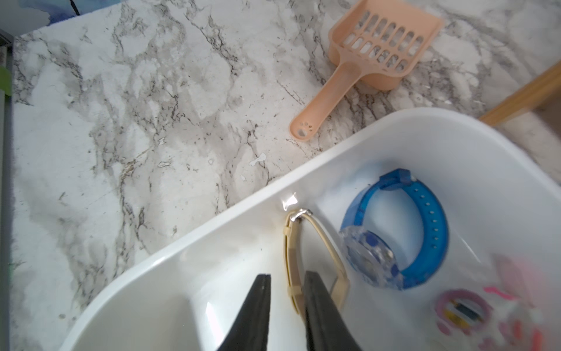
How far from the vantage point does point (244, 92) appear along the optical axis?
19.6cm

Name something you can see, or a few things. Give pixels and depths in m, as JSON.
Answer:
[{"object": "beige strap", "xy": [293, 273], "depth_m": 0.134}]

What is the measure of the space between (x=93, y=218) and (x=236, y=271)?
4.97 inches

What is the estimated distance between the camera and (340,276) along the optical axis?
0.445 feet

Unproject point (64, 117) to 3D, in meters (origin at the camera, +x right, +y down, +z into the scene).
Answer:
(-0.212, -0.052, 0.191)

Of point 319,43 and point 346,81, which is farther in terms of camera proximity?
point 319,43

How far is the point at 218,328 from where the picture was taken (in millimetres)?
130

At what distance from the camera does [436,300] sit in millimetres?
130

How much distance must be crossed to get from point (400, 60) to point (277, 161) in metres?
0.162

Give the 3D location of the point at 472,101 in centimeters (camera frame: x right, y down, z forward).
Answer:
(18.3, -6.5, 18.7)

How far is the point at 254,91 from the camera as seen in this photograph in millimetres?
197

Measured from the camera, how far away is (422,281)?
0.416 ft

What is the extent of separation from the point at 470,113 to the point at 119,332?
296 millimetres

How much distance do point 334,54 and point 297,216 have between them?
151 millimetres

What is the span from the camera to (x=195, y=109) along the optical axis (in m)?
0.192

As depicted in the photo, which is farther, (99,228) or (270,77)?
(270,77)

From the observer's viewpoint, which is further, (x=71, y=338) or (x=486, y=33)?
(x=486, y=33)

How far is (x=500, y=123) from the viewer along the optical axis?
17.3 cm
